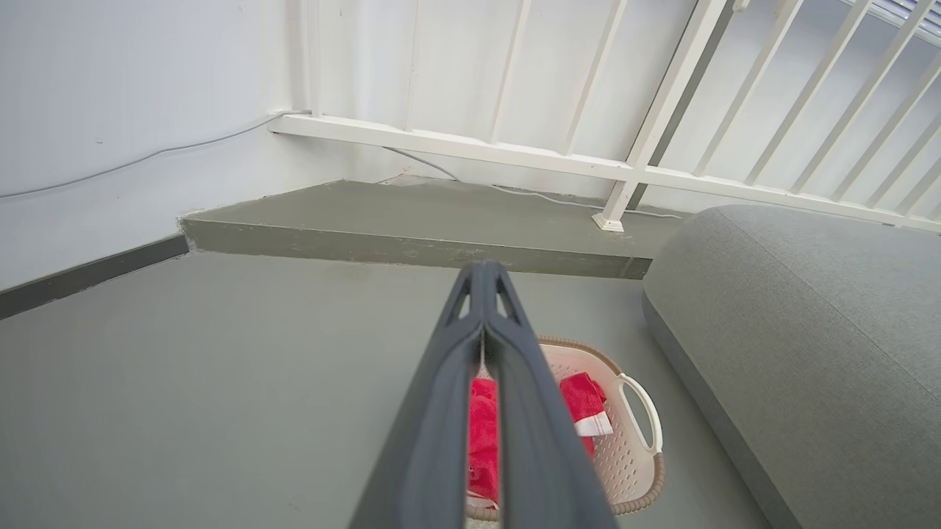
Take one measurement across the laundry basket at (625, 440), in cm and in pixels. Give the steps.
Physical size ≈ 20.8 cm
Endpoints: (583, 344), (652, 502)
Size in the image = √((652 - 583)² + (502 - 344)²) = 172 px
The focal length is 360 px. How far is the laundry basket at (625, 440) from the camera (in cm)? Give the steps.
Depth = focal length · physical size / size in the image = 360 · 20.8 / 172 = 43.5 cm
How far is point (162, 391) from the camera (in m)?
0.49
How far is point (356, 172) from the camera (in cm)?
94.4
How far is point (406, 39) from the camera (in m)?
0.86
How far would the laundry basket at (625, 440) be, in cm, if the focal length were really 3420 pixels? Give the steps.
Depth = focal length · physical size / size in the image = 3420 · 20.8 / 172 = 413.6 cm
